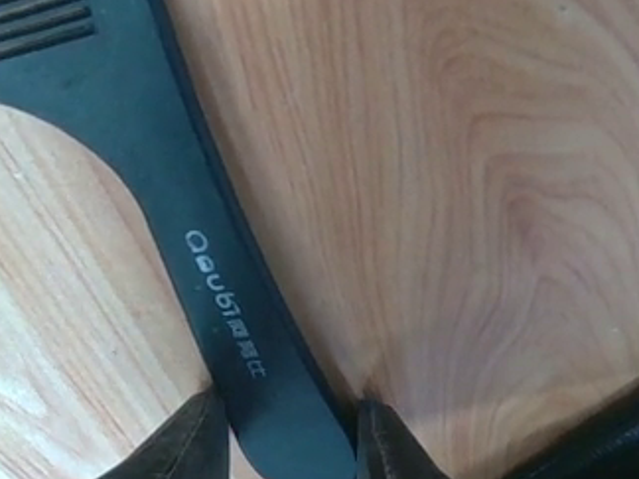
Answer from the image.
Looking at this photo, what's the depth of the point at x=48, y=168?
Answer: 11.8 cm
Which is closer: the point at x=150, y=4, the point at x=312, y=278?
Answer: The point at x=150, y=4
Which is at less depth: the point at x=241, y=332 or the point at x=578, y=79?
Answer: The point at x=578, y=79
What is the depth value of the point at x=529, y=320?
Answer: 13.3 cm
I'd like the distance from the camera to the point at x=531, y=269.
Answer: 12.7 cm
